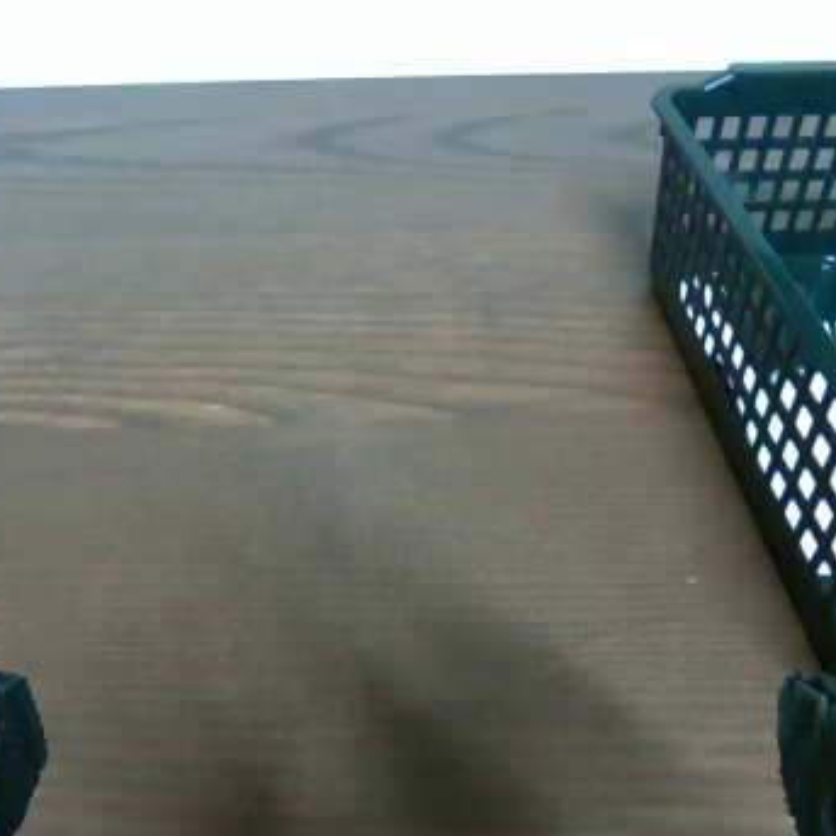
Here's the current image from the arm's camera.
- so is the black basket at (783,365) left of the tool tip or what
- No
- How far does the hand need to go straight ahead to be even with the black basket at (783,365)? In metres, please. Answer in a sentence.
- Projected onto the approach axis, the distance from the fingertips to the black basket at (783,365) comes to 0.161 metres.
